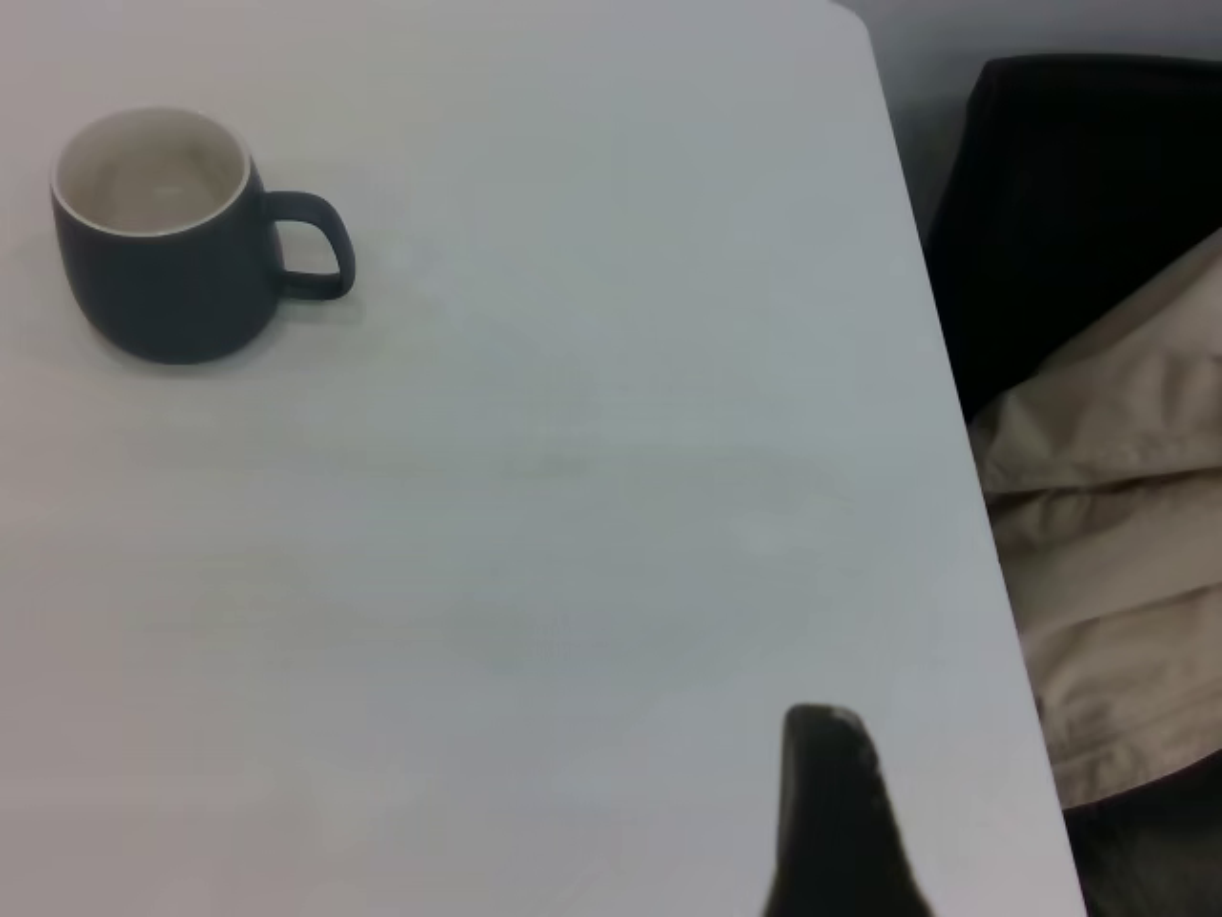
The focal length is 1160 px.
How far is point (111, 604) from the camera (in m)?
0.492
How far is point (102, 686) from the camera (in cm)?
47.4
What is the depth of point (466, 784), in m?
0.474
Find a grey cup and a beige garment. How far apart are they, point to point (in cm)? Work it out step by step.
Grey cup: at (157, 239), depth ≈ 48.3 cm
Beige garment: at (1108, 478), depth ≈ 65.8 cm
Difference across the image ≈ 47.9 cm
Depth difference = 65.8 - 48.3 = 17.5 cm
Total distance = √(difference across the image² + depth difference²) = √(47.9² + 17.5²) = 51.0 cm
